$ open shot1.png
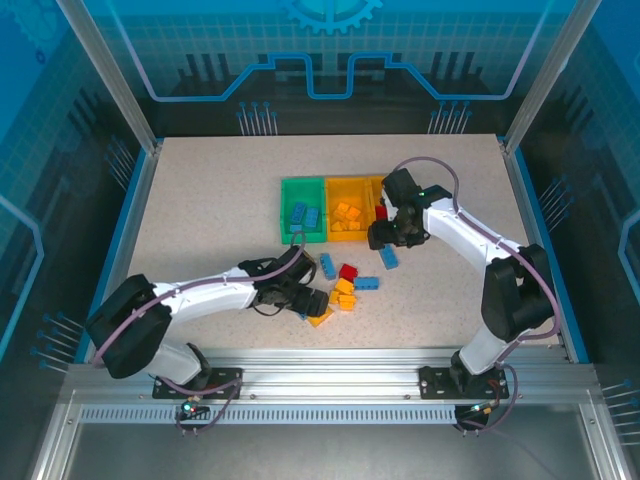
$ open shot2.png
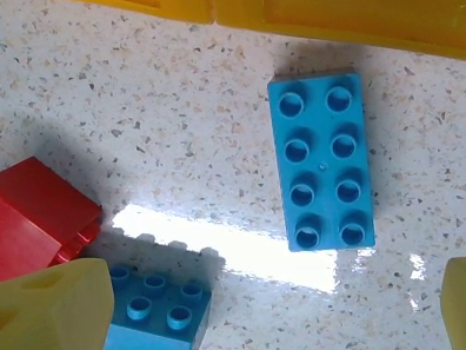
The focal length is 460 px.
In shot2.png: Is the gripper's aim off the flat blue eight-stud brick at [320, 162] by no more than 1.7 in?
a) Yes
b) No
a
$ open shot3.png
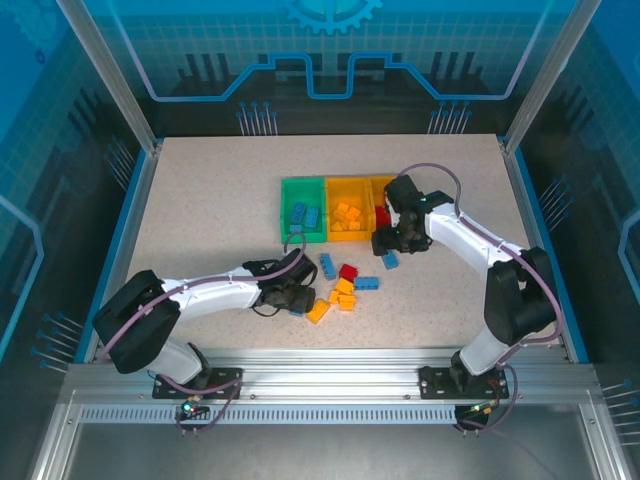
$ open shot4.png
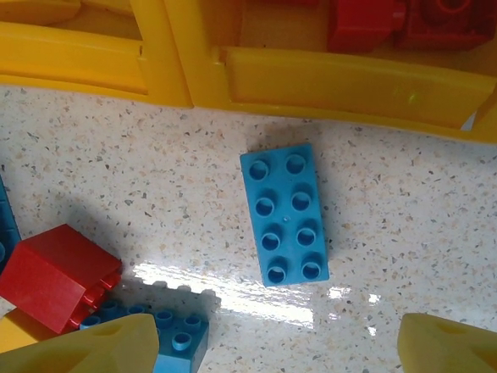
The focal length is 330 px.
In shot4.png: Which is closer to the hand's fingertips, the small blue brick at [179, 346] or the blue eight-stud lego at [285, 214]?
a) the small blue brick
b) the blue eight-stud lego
b
